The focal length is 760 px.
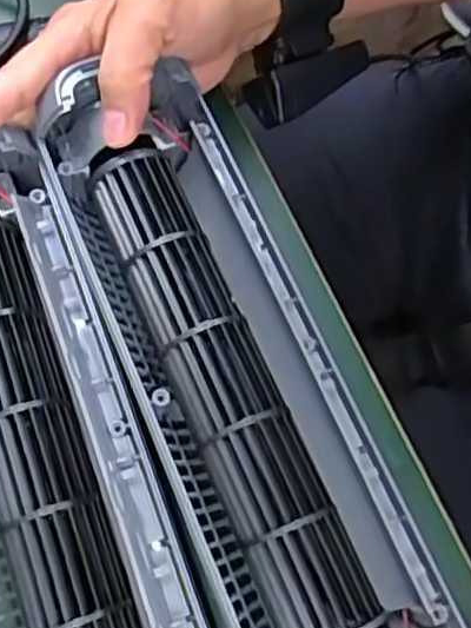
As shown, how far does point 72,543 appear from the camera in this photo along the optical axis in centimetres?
30.6

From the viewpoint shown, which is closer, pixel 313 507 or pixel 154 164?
pixel 313 507

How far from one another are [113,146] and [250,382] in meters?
0.124

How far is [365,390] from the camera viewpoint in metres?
0.393

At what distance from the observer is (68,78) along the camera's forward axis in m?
0.338

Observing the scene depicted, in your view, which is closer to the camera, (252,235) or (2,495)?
(2,495)

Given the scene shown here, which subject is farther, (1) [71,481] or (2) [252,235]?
(2) [252,235]

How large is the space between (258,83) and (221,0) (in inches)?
3.19

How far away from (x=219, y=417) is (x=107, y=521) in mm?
66

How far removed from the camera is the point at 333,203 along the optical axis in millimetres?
579

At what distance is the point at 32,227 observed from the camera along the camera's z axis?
0.343 metres

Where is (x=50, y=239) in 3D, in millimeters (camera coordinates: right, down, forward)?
(-87, -34, 345)

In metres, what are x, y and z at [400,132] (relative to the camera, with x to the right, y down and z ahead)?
(0.122, -0.135, 0.578)

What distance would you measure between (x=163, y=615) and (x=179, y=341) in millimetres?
109

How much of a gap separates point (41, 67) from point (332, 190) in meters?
0.293

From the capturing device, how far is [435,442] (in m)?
0.594

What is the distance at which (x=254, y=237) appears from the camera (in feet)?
1.154

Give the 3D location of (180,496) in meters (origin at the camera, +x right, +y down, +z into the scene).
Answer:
(-0.024, 0.078, 0.324)

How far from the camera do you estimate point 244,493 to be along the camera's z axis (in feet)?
1.027

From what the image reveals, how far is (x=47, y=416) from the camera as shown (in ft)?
1.058
